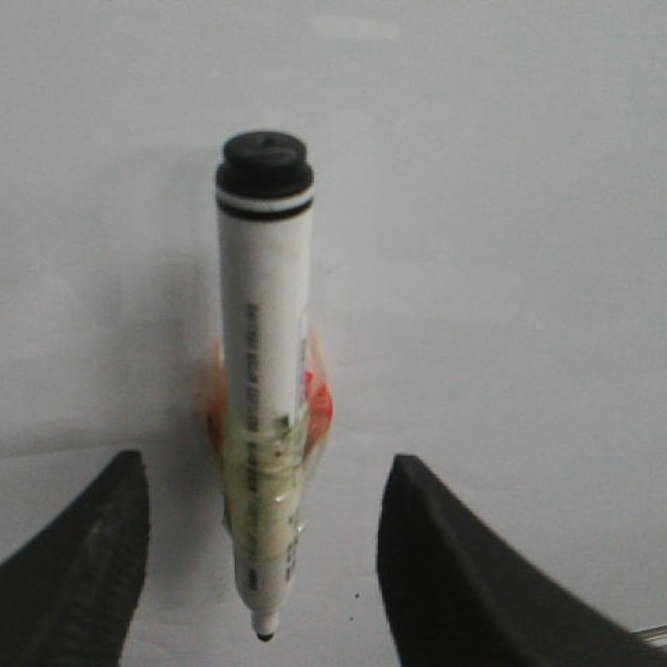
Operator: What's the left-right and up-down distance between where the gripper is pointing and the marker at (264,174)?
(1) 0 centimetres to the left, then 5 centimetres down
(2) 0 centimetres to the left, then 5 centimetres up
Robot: 2
